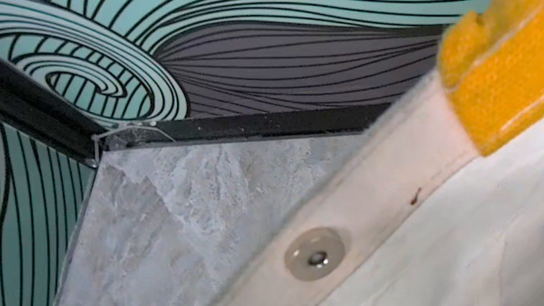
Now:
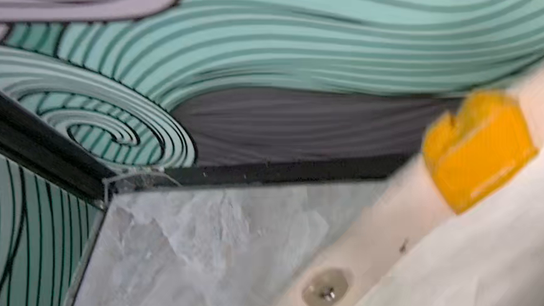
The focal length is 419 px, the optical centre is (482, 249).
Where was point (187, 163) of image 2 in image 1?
[180, 116]
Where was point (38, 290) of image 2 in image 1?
[32, 255]
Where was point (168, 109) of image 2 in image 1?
[152, 53]
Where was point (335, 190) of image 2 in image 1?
[340, 142]
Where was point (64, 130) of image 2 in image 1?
[42, 80]
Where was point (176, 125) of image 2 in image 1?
[162, 72]
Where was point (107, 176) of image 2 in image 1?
[96, 133]
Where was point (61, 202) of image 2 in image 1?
[49, 161]
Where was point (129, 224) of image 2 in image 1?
[121, 183]
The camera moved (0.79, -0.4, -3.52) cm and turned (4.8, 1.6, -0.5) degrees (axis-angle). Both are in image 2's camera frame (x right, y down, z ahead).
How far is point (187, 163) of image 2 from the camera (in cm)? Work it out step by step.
Match in image 1: (180, 116)
Lens distortion: small, but non-square pixels can throw off triangulation
Depth ~ 43.1 cm
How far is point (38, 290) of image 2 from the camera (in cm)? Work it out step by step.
Match in image 1: (32, 255)
Lens distortion: small
With the camera's turn undone = (32, 255) rotated by (-4.8, -1.6, 0.5) degrees = (4, 287)
Shift in x = 4 - 38 = -34 px
Pixels from centre = 4 - 482 = -478 px
Depth = (focal length * move right - pixels from centre * move ahead) / shift = (419 * 0.79 - (-478) * (-3.52)) / (-34) = (331.01 - 1682.56) / (-34) = -1351.55 / (-34) = 39.8 cm
